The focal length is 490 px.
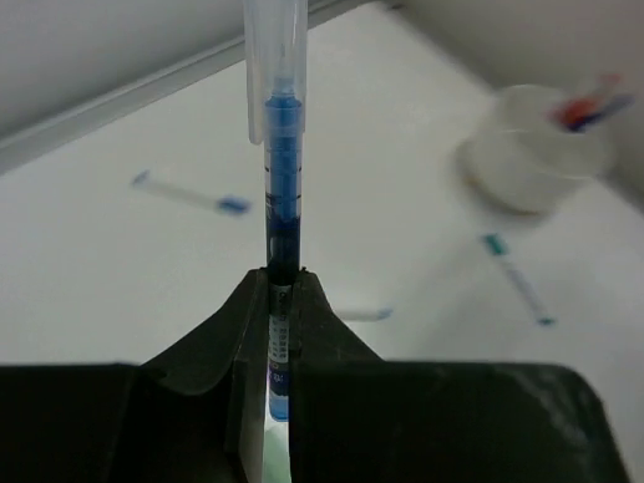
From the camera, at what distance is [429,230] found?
0.591 metres

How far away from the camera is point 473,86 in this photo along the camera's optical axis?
2.486 ft

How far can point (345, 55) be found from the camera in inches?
28.21

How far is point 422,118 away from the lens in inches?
27.10

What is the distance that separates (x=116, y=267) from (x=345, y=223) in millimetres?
251

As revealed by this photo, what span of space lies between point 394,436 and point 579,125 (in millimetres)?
630

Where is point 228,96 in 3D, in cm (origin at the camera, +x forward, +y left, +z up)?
(61.7, 12.1, 18.7)

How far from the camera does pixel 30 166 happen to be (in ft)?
1.631

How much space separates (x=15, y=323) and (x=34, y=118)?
0.820 feet

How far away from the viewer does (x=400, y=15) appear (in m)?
0.827

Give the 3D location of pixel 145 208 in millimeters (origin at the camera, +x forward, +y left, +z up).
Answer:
(508, 188, 35)

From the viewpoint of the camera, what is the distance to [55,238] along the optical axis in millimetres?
466

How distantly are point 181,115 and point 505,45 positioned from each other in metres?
0.550

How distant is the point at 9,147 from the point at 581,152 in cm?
65.7

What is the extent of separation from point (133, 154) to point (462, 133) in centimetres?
44.4

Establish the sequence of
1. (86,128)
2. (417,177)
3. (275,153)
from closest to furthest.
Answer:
(275,153) < (86,128) < (417,177)

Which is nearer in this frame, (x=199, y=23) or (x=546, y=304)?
(x=546, y=304)

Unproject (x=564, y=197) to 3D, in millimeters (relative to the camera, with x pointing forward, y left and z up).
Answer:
(598, -293, 54)

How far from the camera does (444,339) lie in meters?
0.525

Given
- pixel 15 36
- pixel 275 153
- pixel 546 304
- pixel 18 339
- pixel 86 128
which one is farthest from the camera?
pixel 546 304

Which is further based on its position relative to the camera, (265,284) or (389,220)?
(389,220)

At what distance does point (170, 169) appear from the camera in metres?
0.539

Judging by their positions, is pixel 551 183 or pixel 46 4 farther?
pixel 551 183
